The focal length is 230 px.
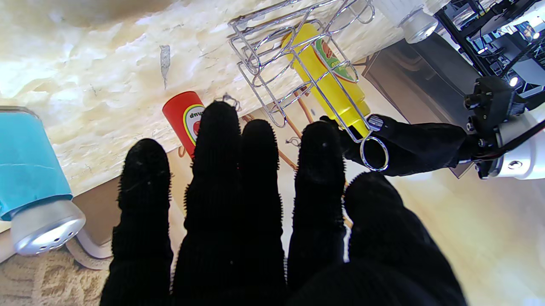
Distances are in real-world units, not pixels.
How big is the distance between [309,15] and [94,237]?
0.433 meters

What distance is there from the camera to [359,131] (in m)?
0.290

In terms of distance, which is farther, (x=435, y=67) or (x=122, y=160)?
(x=435, y=67)

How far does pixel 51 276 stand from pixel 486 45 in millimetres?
1676

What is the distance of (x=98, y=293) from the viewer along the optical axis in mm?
322

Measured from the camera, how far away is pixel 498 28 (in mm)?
1159

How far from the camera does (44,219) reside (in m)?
0.135

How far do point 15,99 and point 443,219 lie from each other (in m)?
0.788

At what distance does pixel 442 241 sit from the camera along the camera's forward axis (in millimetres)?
566

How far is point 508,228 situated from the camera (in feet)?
2.061

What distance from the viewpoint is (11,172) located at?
0.445 feet

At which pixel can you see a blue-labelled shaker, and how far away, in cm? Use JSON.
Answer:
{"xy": [30, 166], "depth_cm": 14.3}

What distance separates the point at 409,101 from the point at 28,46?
0.847 metres

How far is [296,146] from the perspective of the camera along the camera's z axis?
0.543 meters

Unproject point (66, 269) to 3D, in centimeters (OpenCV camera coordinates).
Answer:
(-27.7, 16.6, 32.2)

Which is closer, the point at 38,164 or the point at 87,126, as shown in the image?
the point at 38,164

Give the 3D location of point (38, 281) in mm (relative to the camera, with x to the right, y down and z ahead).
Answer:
(-297, 172, 300)
